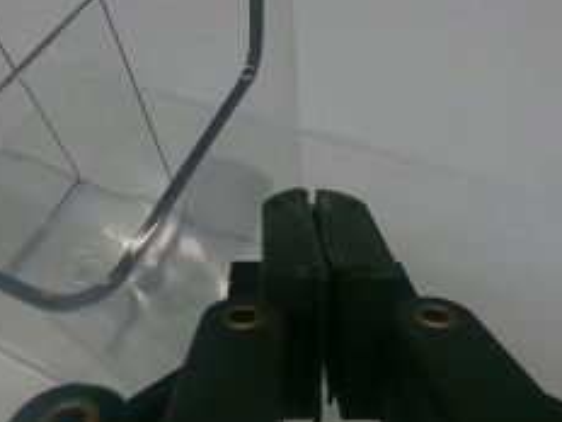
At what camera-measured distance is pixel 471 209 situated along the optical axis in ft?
0.518

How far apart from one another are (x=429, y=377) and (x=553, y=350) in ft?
0.287

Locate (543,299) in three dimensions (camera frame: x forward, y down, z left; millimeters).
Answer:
(140, 23, -69)

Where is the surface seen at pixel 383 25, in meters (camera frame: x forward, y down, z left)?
(0.213, -0.075, -0.041)

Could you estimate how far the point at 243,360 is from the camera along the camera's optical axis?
2.50 inches

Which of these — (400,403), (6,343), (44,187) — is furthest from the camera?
(44,187)

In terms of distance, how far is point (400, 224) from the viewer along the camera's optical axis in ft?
0.513

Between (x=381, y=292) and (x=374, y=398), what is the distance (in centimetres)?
1.6

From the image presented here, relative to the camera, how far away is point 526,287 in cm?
14.2

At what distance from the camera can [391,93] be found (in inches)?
7.45

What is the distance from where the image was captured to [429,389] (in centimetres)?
6.1

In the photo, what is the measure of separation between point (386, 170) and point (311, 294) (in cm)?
9.7

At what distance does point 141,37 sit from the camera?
220mm

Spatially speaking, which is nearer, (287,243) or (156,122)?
(287,243)

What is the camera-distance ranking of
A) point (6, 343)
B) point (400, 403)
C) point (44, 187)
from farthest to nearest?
point (44, 187)
point (6, 343)
point (400, 403)

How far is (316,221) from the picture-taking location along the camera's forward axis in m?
0.094

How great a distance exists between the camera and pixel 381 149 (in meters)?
0.174

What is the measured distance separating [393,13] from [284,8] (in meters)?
0.045

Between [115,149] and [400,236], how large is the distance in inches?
4.02

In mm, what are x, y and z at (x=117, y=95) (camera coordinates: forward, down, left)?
(199, -44, 63)

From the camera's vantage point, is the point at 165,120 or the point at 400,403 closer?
the point at 400,403

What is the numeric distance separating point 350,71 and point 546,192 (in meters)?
0.081
